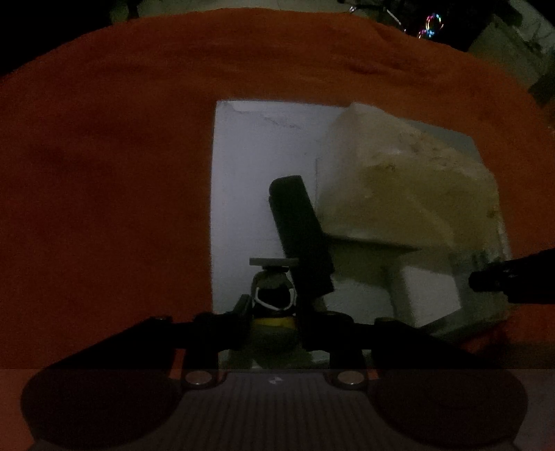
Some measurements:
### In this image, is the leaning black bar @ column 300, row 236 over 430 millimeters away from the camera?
no

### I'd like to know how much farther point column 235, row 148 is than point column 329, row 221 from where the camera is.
37 millimeters

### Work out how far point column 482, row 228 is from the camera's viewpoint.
163 millimeters

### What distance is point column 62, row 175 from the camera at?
243 millimeters

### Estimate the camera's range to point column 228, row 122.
239 millimeters

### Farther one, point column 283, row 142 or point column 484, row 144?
point column 484, row 144

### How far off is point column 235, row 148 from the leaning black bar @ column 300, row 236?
108 millimeters

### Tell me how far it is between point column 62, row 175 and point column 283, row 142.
286 millimeters

